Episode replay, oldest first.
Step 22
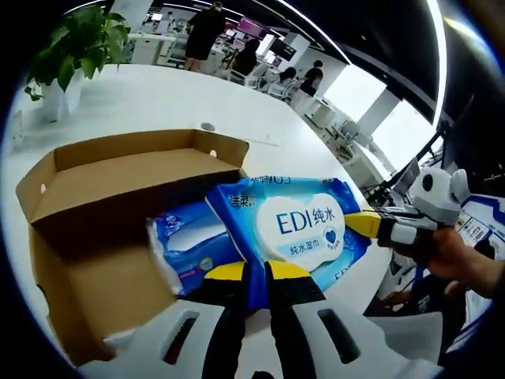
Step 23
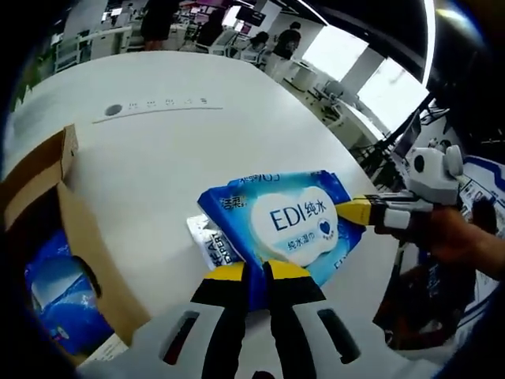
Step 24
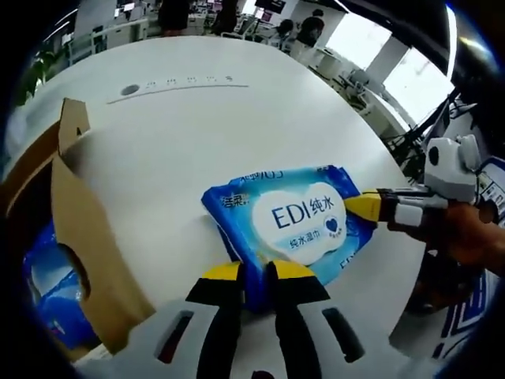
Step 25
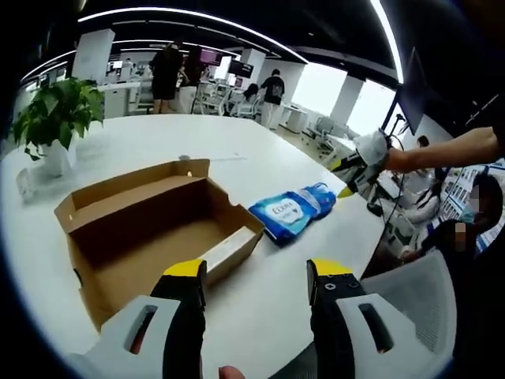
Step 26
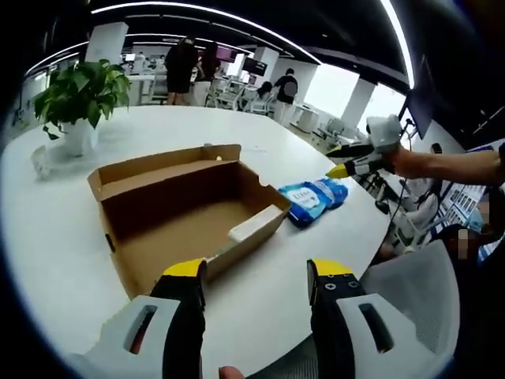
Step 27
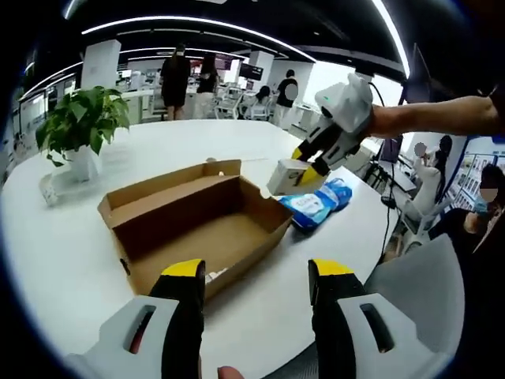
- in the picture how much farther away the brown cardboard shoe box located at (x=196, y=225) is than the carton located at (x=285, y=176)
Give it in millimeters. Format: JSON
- {"answer_mm": 73}
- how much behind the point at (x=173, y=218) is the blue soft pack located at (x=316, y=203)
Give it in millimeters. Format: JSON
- {"answer_mm": 165}
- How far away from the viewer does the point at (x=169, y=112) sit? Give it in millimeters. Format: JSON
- {"answer_mm": 2312}
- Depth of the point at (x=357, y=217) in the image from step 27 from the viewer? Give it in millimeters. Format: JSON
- {"answer_mm": 489}
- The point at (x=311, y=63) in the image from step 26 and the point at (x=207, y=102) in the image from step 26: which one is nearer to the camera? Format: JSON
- {"answer": "point at (x=207, y=102) in the image from step 26"}
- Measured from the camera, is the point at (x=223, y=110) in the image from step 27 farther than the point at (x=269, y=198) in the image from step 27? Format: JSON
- {"answer": true}
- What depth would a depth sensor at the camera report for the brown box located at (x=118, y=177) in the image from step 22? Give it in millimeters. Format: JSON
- {"answer_mm": 141}
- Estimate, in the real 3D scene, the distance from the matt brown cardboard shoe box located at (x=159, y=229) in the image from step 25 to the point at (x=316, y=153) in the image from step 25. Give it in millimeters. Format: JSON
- {"answer_mm": 3815}
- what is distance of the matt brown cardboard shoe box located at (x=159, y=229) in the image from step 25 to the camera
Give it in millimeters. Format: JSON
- {"answer_mm": 274}
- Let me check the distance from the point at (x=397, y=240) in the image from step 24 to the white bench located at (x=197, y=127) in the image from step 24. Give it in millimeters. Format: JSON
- {"answer_mm": 410}
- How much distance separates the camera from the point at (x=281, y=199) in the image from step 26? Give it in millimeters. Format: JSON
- {"answer_mm": 312}
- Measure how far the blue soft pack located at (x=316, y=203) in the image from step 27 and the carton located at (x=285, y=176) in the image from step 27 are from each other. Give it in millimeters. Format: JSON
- {"answer_mm": 224}
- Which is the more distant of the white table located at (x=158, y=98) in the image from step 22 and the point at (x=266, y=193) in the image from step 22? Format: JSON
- {"answer": "white table located at (x=158, y=98) in the image from step 22"}
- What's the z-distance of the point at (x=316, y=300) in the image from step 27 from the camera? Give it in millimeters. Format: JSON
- {"answer_mm": 74}
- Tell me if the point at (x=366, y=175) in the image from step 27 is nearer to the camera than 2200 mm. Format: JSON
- {"answer": true}
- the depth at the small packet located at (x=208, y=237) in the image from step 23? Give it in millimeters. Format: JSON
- {"answer_mm": 181}
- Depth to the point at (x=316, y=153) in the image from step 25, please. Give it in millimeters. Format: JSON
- {"answer_mm": 3659}
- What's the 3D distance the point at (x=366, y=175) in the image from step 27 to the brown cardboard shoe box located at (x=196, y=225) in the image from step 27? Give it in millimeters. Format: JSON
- {"answer_mm": 1066}
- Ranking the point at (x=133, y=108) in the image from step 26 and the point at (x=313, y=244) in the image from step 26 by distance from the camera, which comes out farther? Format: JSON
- {"answer": "point at (x=133, y=108) in the image from step 26"}
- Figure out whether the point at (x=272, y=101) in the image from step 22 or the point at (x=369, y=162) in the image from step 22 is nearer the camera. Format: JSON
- {"answer": "point at (x=272, y=101) in the image from step 22"}
